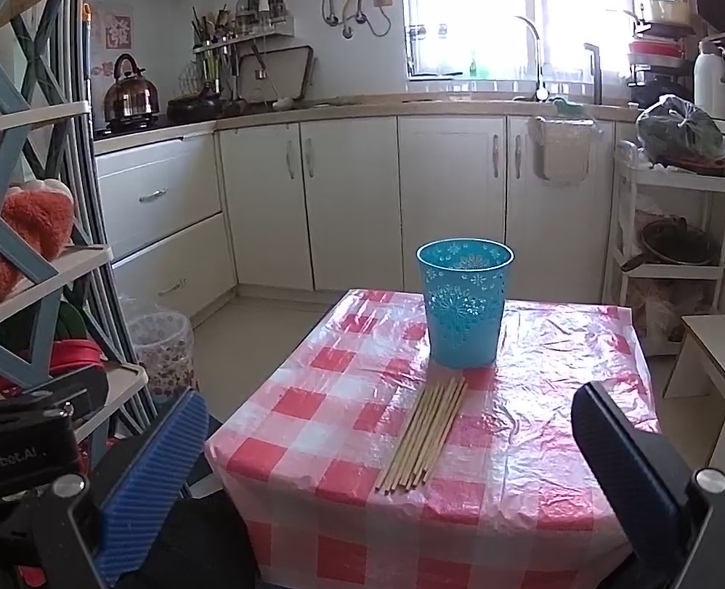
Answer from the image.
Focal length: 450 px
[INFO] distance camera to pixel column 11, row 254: 31.6 cm.
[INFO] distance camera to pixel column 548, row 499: 37.7 cm.
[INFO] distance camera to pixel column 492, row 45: 171.2 cm.
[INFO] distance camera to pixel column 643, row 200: 120.7 cm.
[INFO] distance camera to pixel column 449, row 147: 141.6 cm.
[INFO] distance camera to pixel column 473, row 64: 177.5 cm.
